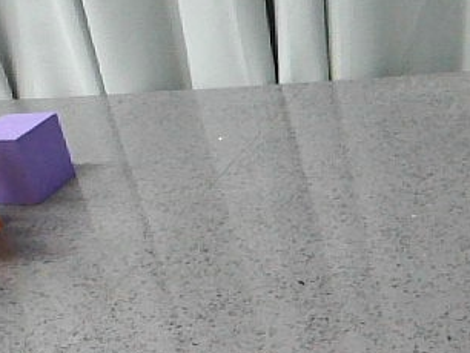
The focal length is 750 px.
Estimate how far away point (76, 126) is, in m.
0.80
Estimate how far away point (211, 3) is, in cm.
75.7
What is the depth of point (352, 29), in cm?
71.2
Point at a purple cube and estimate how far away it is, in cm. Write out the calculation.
Position in the image: (22, 151)
Edges: (3, 117), (43, 198)
Size in pixels = sqrt((43 - 3)^2 + (198 - 117)^2) = 90 px
Actual size: about 8.0 cm
Distance = focal length * actual size / size in pixels = 750 * 8.0 / 90 = 66.7 cm
